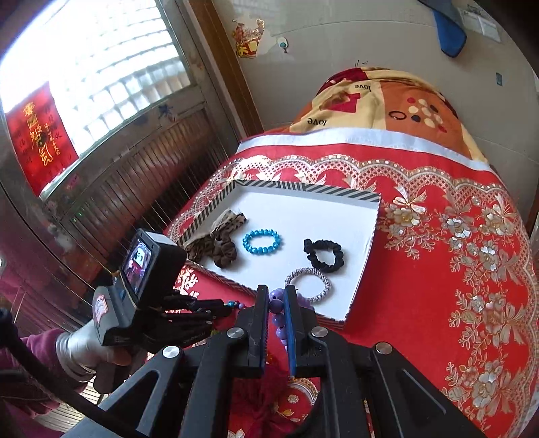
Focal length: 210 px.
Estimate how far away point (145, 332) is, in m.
0.15
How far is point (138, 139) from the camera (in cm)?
46.9
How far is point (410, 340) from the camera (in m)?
0.19
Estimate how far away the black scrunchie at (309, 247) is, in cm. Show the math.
True size ≈ 5.2 cm
Edges: (307, 255), (343, 257)
Size in the image = √((343 - 307)² + (257 - 255)²) = 36 px
Distance = focal length · true size / size in the image = 210 · 5.2 / 36 = 30.3 cm
